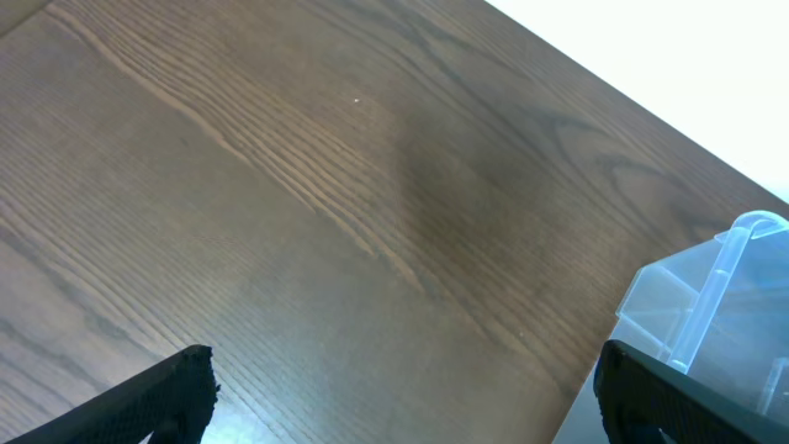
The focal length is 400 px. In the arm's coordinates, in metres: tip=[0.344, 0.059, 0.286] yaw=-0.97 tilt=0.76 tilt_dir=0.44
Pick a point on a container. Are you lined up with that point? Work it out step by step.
Container: at (703, 313)
Where the gripper would land, going straight down: (347, 348)
Offset right in the image ~ 0.245 m
Offset up in the image ~ 0.025 m
Image right, in the arm's axes = (cos(yaw), sin(yaw)) = (cos(-0.97), sin(-0.97)) = (0.565, -0.825)
Image up, in the arm's axes = (-sin(yaw), cos(yaw)) = (0.825, 0.565)
Move = offset right * image right + offset up * image up = 0.245 * (0.565, -0.825) + 0.025 * (0.825, 0.565) = (0.159, -0.188) m
New position = tip + move = (0.344, 0.059) + (0.159, -0.188) = (0.503, -0.129) m
Distance to move = sqrt(0.159**2 + (-0.188)**2) = 0.246 m
Lined up (within 0.02 m)? 0.246 >= 0.02, so no
